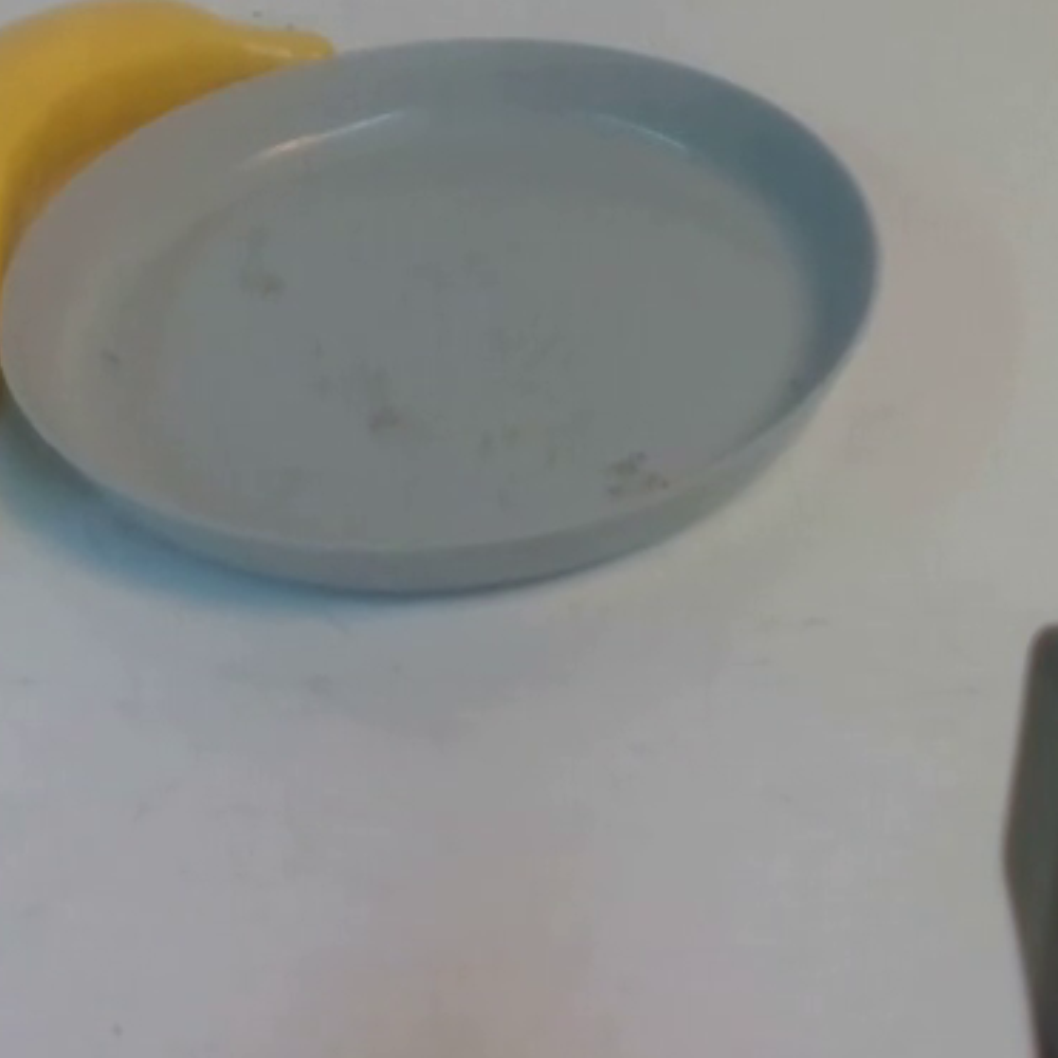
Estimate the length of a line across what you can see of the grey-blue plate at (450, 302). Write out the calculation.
True size ≈ 17.9 cm
Edges: (3, 363), (875, 271)
Size in the image = √((875 − 3)² + (363 − 271)²) = 877 px
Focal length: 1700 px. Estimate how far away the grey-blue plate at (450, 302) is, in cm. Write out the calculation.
Distance = focal length × true size / size in the image = 1700 × 17.9 / 877 = 34.7 cm
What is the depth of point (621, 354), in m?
0.357
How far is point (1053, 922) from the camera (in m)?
0.110
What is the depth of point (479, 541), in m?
0.298
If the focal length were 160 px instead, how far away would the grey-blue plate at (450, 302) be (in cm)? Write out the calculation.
Distance = focal length × true size / size in the image = 160 × 17.9 / 877 = 3.3 cm
